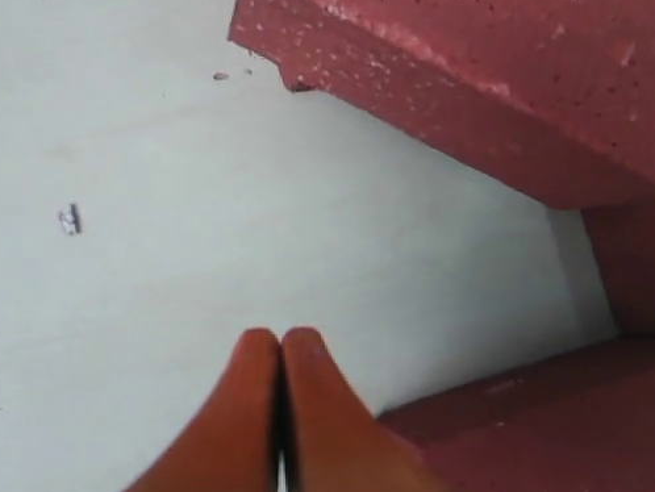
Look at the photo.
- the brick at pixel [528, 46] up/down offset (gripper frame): 0.05 m up.
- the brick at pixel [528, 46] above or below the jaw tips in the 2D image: Above.
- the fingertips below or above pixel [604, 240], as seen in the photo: Below.
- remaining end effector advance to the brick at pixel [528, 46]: 0.06 m.
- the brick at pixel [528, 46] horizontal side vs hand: Right.
